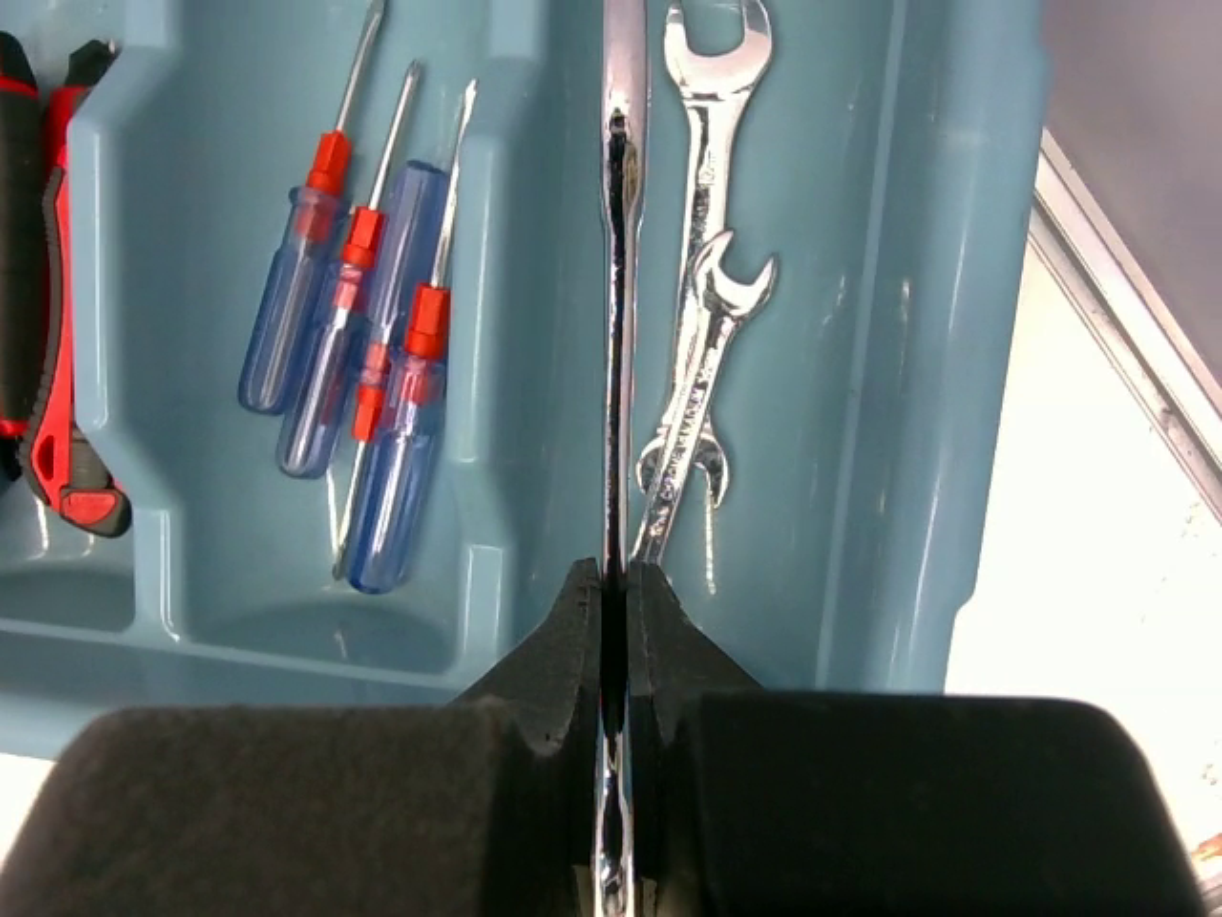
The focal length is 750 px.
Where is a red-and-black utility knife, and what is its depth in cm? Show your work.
Location: (65, 472)
Endpoints: (60, 90), (77, 527)
Size in pixels = √((77 - 60)² + (527 - 90)²) = 437 px
True size ≈ 16.1 cm
Depth = focal length · true size / size in pixels = 750 · 16.1 / 437 = 27.6 cm
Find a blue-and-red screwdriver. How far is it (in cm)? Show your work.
Location: (294, 277)
Endpoints: (291, 198), (341, 211)
Size in pixels = √((341 - 291)² + (211 - 198)²) = 52 px
True size ≈ 1.8 cm
Depth = focal length · true size / size in pixels = 750 · 1.8 / 52 = 26.0 cm
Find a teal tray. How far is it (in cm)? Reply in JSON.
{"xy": [888, 138], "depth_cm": 21.4}
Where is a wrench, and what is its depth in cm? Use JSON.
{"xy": [718, 85], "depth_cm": 26.0}
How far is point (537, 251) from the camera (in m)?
0.23
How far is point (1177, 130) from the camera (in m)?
0.24
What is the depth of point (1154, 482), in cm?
26.7
